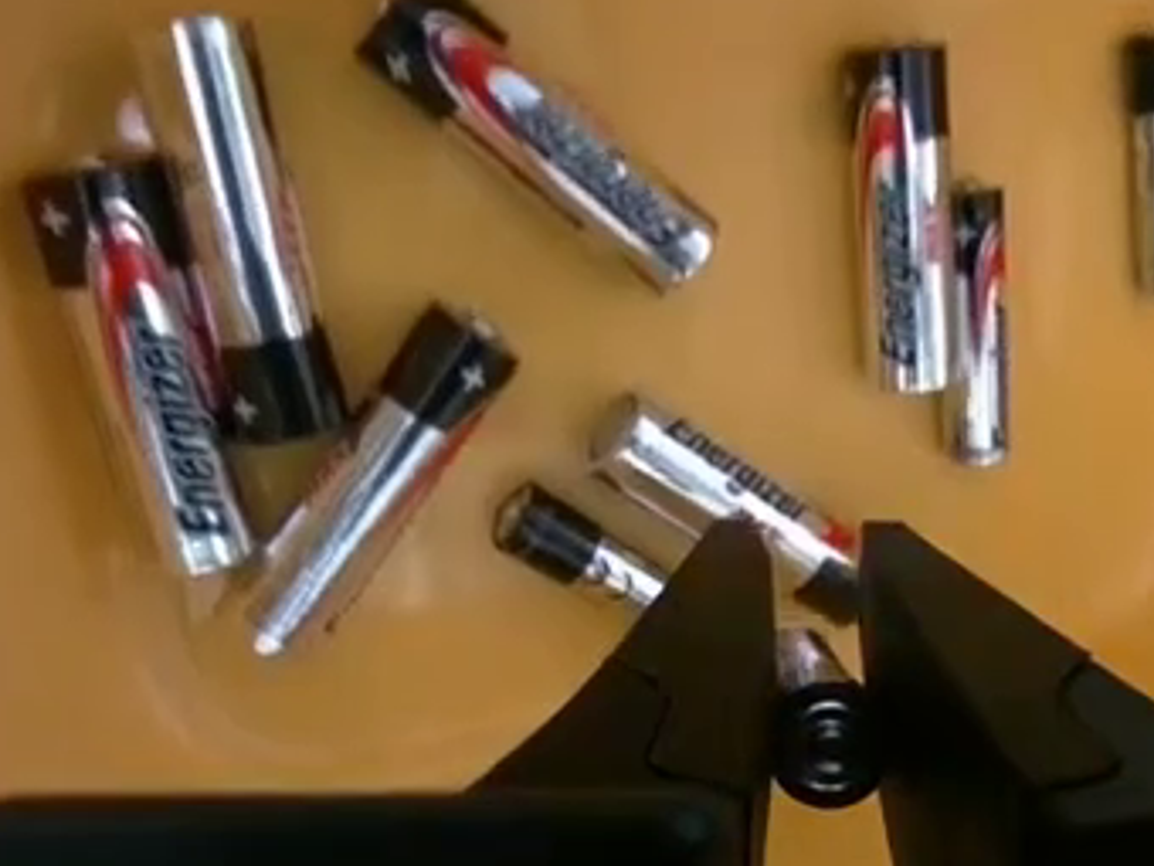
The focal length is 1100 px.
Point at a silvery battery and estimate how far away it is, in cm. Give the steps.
Location: (205, 93)
Edges: (185, 17), (291, 439)
Size in the image = sqrt((291 - 185)**2 + (439 - 17)**2) = 435 px
Real size ~ 5.1 cm
Depth = focal length * real size / size in the image = 1100 * 5.1 / 435 = 12.9 cm
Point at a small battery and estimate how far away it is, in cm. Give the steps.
Location: (453, 365)
Edges: (254, 649), (484, 321)
Size in the image = sqrt((484 - 254)**2 + (649 - 321)**2) = 401 px
Real size ~ 5.4 cm
Depth = focal length * real size / size in the image = 1100 * 5.4 / 401 = 14.8 cm
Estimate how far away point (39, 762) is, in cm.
14.4
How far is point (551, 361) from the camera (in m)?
0.157
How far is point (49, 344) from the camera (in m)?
0.134
